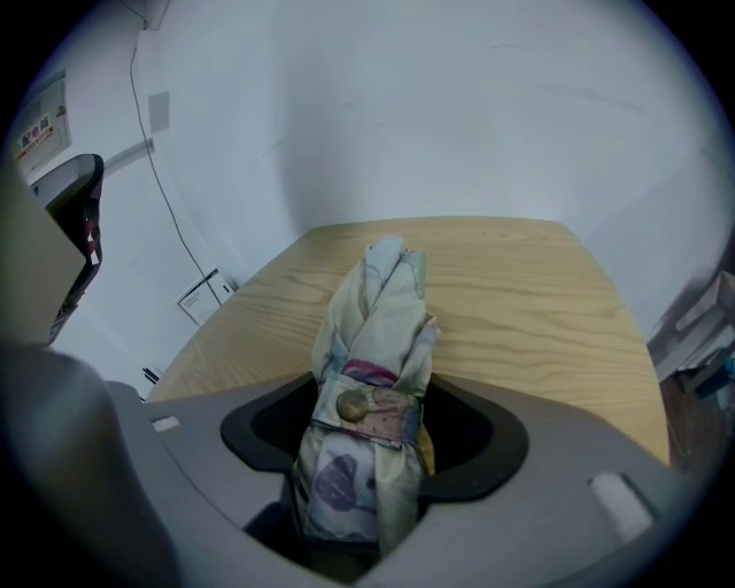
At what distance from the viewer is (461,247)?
215 millimetres

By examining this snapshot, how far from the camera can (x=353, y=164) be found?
30.6 cm

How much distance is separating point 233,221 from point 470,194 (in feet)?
2.80

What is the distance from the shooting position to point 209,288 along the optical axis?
2.566ft

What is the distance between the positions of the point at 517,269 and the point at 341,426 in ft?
0.72

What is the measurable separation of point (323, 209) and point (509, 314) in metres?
0.44

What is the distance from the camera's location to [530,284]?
0.458 ft

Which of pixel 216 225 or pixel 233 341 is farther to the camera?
pixel 216 225

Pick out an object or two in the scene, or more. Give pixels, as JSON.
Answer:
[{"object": "umbrella", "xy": [374, 345]}]

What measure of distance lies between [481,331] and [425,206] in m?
0.27

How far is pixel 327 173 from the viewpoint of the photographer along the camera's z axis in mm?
340

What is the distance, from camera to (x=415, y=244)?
0.25m

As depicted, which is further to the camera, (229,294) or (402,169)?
(229,294)

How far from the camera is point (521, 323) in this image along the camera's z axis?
11.6cm

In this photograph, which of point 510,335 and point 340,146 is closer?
point 510,335

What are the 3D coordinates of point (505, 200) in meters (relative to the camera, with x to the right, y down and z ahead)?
(0.237, -0.157, 0.232)

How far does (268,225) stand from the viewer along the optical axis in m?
0.54

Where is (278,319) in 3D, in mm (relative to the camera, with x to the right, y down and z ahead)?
(-114, 37, 204)
